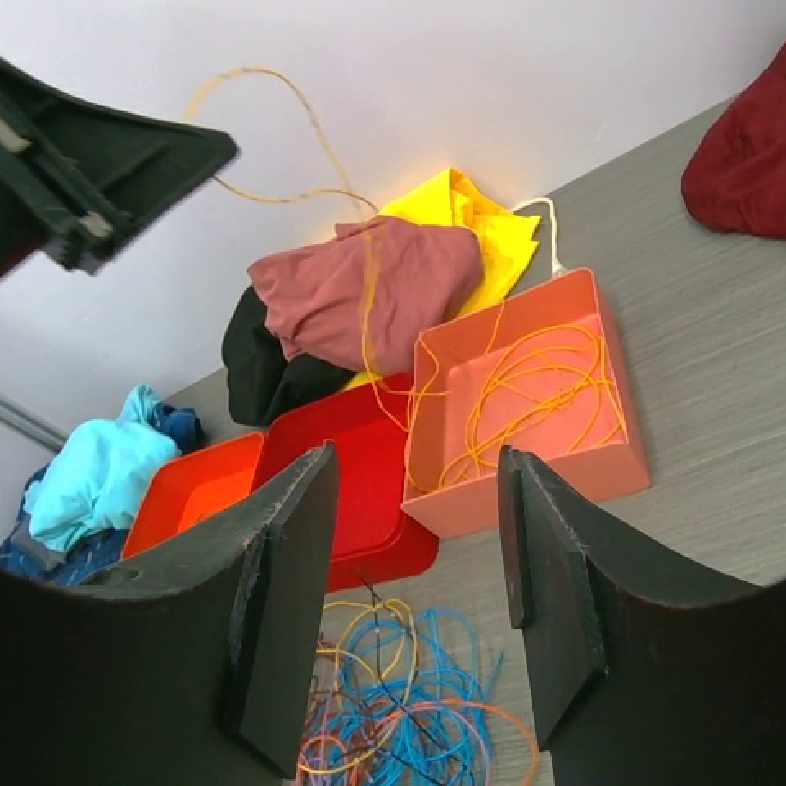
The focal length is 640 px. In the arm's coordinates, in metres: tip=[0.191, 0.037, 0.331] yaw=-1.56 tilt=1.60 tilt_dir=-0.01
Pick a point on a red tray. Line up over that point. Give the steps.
Red tray: pixel (374, 557)
Going straight down, the gripper lands at: (738, 755)
Offset right in the picture ~ -0.225 m
Offset up in the picture ~ 0.160 m
Picture right, in the arm's axes = (cos(yaw), sin(yaw)) = (cos(-1.56), sin(-1.56)) = (0.011, -1.000)
Picture up, in the arm's axes = (-sin(yaw), cos(yaw)) = (1.000, 0.011)
Move = offset right * picture right + offset up * picture up = -0.225 * (0.011, -1.000) + 0.160 * (1.000, 0.011) = (0.158, 0.227) m
Goal = tip + move = (0.191, 0.037) + (0.158, 0.227) = (0.349, 0.264) m
Length of the move = sqrt(0.158**2 + 0.227**2) = 0.277 m
Already lined up (within 0.02 m)? 0.277 >= 0.02, so no
